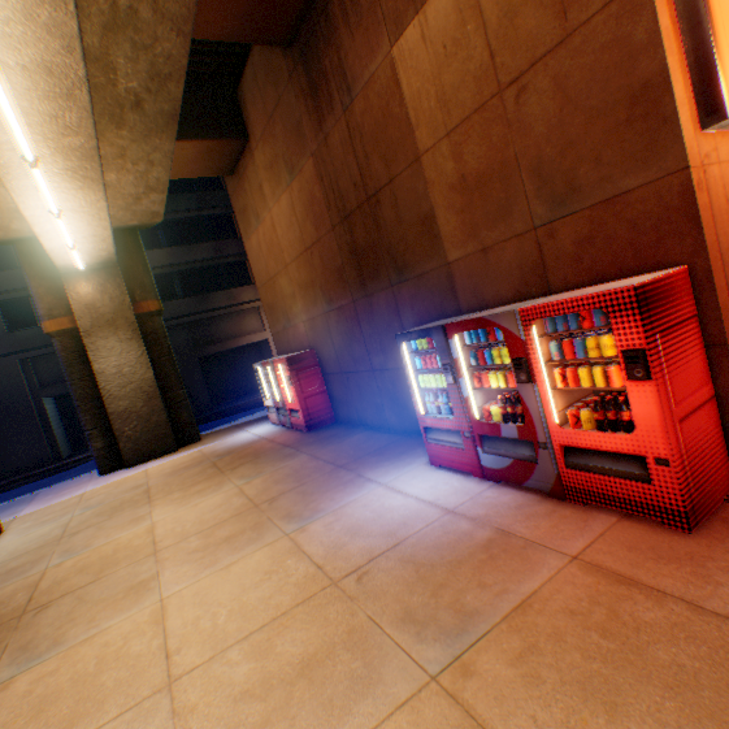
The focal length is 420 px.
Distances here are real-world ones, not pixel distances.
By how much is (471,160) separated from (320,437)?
687 cm

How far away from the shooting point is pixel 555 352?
13.2 feet

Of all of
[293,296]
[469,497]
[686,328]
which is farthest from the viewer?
[293,296]

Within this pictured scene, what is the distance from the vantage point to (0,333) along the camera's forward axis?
20.4m

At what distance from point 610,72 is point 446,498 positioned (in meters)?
4.58

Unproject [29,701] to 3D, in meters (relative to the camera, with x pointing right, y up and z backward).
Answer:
(-2.84, -2.85, -3.64)

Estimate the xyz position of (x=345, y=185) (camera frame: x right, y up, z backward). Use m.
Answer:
(-0.35, 3.30, -7.56)

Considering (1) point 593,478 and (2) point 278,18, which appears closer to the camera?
(1) point 593,478

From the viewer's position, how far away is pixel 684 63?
3.34 metres

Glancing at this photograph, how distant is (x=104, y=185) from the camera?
796cm

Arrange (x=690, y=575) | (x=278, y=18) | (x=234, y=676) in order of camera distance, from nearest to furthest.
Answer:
(x=690, y=575) < (x=234, y=676) < (x=278, y=18)

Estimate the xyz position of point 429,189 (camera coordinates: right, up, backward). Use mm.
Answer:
(917, 2475, -5777)

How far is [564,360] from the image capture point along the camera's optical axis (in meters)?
3.98

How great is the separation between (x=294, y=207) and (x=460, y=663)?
915 cm

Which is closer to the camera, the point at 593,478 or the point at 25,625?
the point at 593,478

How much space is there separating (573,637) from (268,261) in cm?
1135

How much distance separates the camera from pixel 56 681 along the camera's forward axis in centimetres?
379

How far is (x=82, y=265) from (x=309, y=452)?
8931 millimetres

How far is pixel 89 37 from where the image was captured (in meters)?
5.33

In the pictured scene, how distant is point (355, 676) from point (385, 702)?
0.32 metres

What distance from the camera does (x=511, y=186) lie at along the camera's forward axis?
468cm

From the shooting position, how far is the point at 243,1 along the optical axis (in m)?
6.43

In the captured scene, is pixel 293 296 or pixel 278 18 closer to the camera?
pixel 278 18
